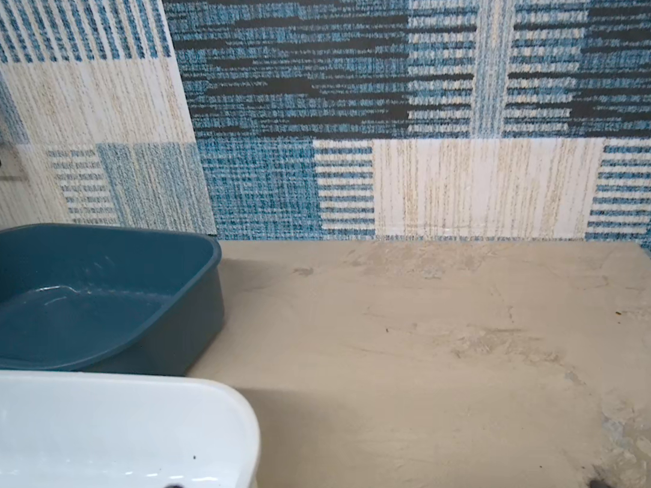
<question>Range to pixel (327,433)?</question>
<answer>Its depth is about 26.0 centimeters.</answer>
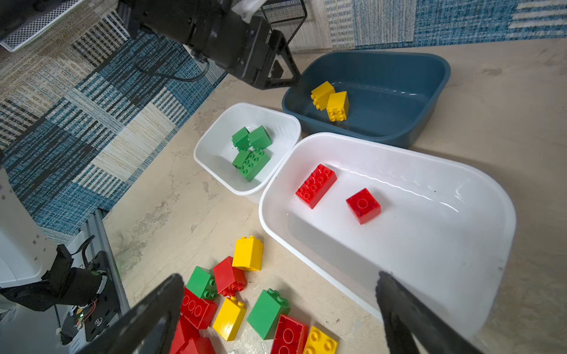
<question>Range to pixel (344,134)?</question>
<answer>Its depth is about 28.8 centimeters.</answer>
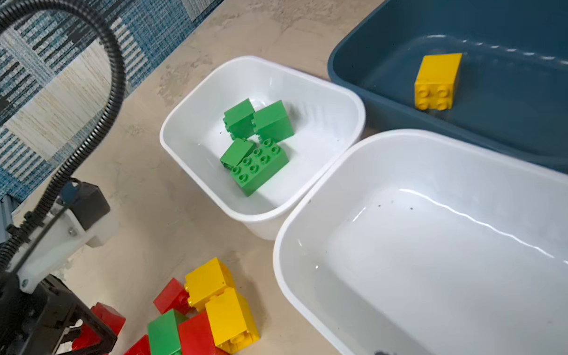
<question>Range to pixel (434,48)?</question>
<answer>Its depth is about 41.7 centimeters.</answer>
